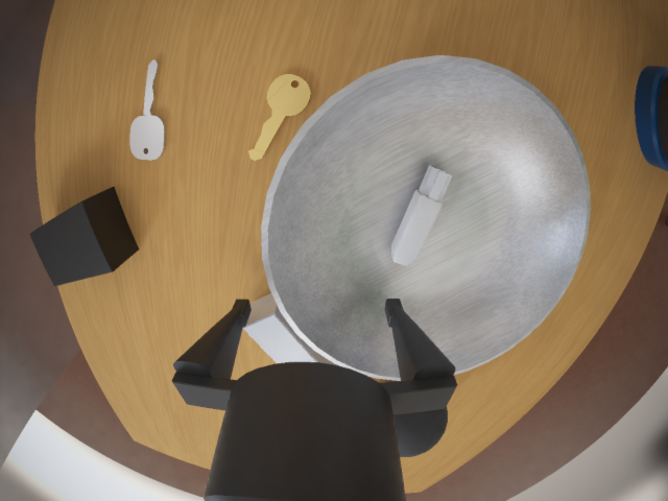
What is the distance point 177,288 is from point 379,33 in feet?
0.673

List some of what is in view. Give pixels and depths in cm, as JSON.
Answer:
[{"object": "key", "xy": [281, 108], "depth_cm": 12.8}, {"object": "plug", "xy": [420, 216], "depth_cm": 13.8}, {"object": "block", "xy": [278, 334], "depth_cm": 16.2}, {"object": "bowl", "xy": [476, 238], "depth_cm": 15.7}]

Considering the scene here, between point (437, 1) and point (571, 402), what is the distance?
97.70 inches

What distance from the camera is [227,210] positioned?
0.156 m

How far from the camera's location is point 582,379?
1.235 metres

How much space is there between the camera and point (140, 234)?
0.538 ft

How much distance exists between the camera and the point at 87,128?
129 millimetres

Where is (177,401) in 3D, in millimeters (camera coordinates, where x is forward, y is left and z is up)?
(255, 177, -171)

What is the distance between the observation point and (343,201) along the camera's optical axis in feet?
0.478

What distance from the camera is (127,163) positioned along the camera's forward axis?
0.142 meters

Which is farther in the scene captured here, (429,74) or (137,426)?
(137,426)

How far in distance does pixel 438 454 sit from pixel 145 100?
0.487 m

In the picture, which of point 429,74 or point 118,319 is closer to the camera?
point 429,74

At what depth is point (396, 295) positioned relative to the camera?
0.175 metres

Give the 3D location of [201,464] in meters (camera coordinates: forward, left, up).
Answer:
(0.359, 0.232, -0.376)

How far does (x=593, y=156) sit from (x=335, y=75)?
0.181 m

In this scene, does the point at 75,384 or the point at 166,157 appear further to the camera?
the point at 75,384

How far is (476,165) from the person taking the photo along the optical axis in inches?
5.40
